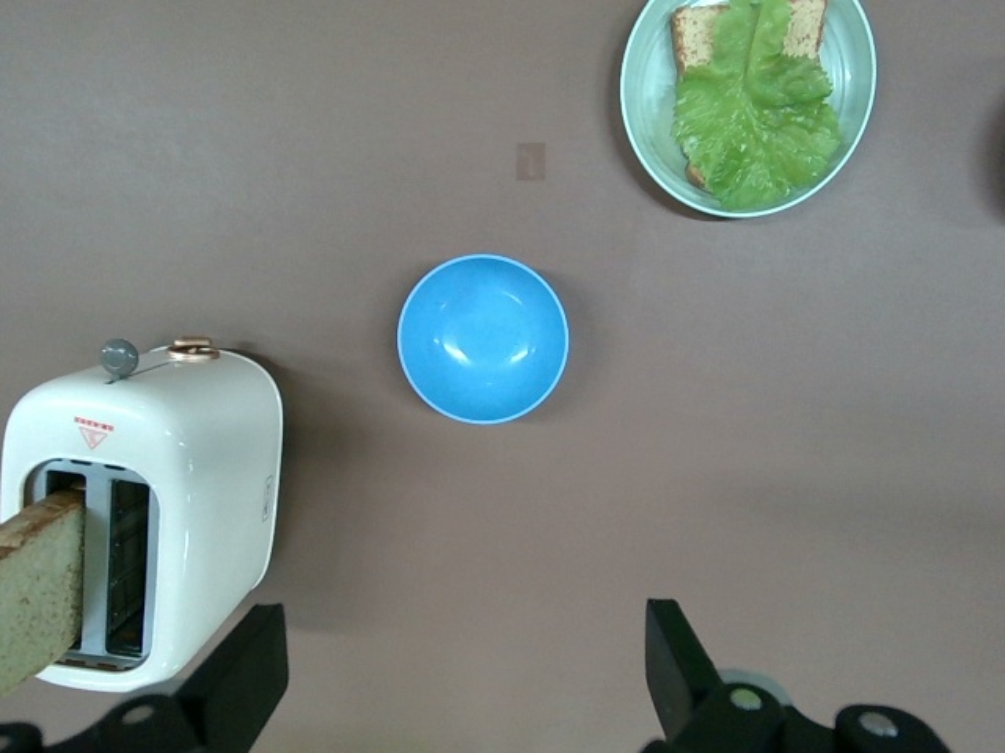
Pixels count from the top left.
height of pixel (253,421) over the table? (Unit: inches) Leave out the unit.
2.6
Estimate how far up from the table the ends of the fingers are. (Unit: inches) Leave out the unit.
15.0
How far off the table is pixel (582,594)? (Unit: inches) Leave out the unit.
0.0
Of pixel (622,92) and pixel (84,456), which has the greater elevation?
pixel (84,456)
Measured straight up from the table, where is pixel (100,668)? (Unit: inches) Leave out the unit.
6.4
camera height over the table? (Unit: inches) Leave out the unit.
20.9
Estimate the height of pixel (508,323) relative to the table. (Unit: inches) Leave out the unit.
0.7
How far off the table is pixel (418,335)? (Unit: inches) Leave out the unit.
1.5
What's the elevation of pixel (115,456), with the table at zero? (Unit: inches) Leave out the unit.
6.5
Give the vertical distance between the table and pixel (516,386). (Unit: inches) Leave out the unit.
1.2
